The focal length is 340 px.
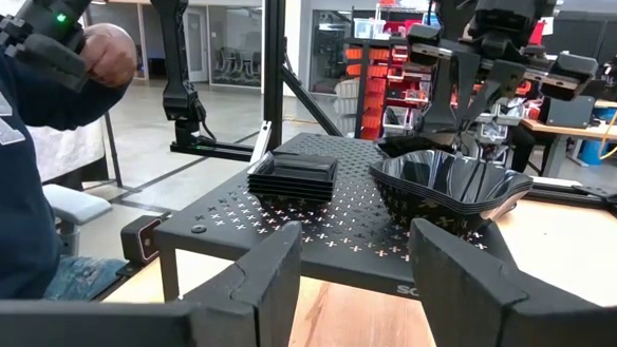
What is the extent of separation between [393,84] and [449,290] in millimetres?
2921

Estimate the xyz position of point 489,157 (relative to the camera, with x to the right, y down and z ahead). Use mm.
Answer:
(1212, -106, 2245)

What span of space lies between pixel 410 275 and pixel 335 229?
2.51 inches

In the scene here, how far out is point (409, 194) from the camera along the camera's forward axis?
0.732 ft

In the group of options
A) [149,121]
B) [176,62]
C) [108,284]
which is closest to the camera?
[108,284]

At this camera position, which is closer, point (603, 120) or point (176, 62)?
point (176, 62)

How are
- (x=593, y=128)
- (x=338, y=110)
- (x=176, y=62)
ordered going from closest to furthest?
(x=176, y=62), (x=593, y=128), (x=338, y=110)

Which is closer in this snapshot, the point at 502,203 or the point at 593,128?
the point at 502,203

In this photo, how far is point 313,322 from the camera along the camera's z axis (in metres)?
0.358

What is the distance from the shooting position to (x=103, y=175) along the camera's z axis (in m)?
2.622

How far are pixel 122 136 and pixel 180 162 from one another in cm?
115.2

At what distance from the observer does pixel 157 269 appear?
1.417 ft

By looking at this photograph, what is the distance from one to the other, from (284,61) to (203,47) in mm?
4925

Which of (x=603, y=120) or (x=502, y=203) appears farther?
(x=603, y=120)

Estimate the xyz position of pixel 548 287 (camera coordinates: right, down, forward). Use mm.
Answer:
(44, 21, 60)

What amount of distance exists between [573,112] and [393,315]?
2.321 metres

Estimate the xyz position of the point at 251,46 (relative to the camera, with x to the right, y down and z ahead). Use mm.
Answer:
(-821, -1852, 5042)

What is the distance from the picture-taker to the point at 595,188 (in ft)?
2.393

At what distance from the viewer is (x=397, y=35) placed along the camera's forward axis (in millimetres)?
2798

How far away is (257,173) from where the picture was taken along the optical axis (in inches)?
9.70

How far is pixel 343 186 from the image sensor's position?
31.7cm

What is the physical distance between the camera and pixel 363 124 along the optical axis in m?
2.907
